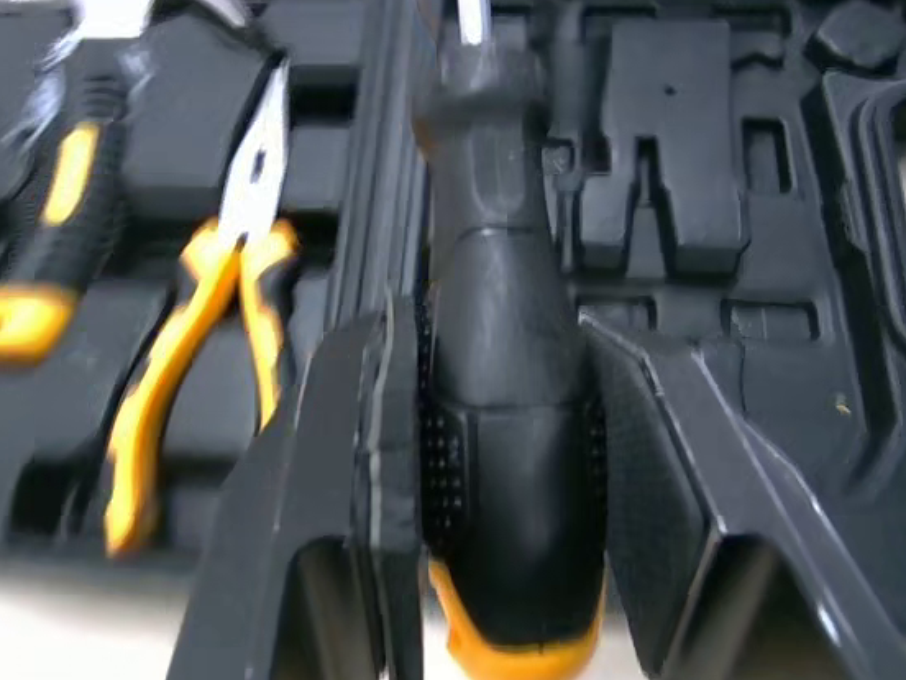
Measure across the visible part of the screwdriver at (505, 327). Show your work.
True span ≈ 2.0 cm
Edge pixels: (427, 329), (580, 327)
Apparent span = √((580 - 427)² + (329 - 327)²) = 153 px
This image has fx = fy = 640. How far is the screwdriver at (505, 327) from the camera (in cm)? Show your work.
Distance = focal length · true span / apparent span = 640 · 2.0 / 153 = 8.4 cm
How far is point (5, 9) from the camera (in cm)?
24.7
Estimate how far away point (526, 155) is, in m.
0.10
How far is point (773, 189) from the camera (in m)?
0.21
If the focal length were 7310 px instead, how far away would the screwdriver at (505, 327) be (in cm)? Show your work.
Distance = focal length · true span / apparent span = 7310 · 2.0 / 153 = 95.6 cm
